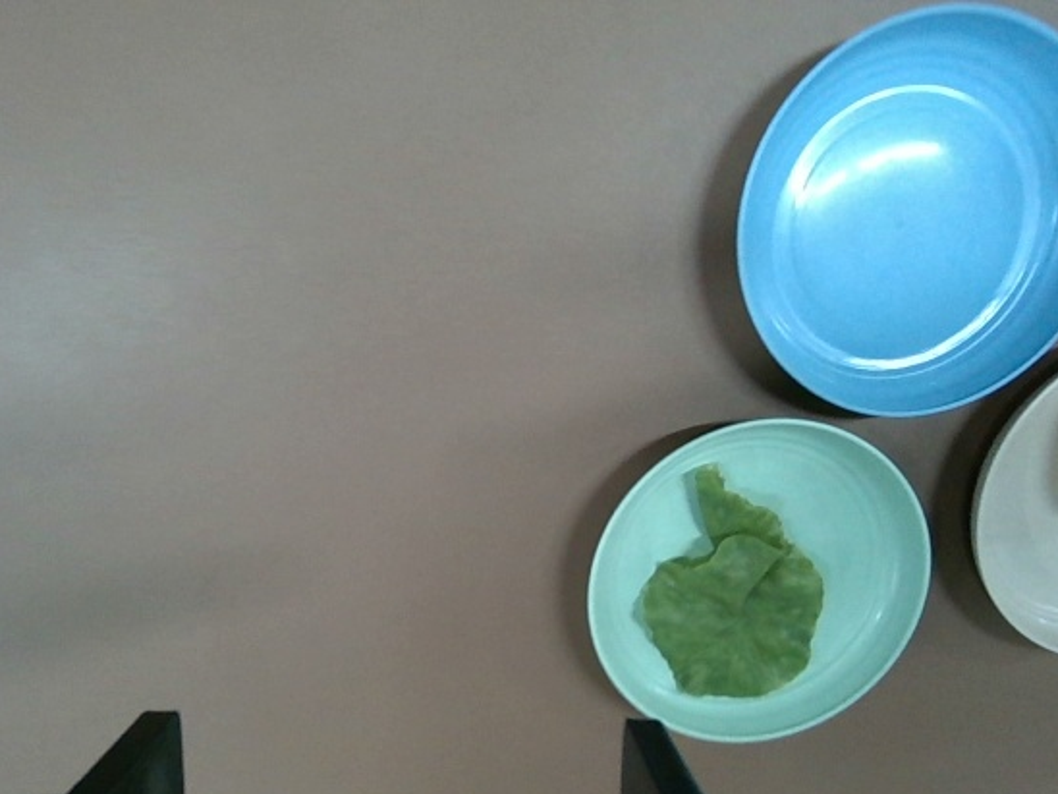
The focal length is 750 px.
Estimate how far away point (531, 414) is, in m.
0.428
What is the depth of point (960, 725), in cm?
49.0
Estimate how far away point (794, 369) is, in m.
0.400
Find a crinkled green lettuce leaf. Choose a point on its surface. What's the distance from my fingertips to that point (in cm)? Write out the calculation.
Where the fingertips would meet: pixel (403, 755), depth ≈ 16.4 cm
Crinkled green lettuce leaf: pixel (728, 617), depth ≈ 44.9 cm
Ahead = object depth − fingertip depth = 44.9 − 16.4 = 28.5 cm
Right of the fingertips ≈ 17.8 cm
Down from the fingertips ≈ 2.5 cm
Total distance = √(ahead² + right² + down²) = √(28.5² + 17.8² + 2.5²) = 33.7 cm
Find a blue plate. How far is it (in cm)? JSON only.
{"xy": [900, 242], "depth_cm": 40.6}
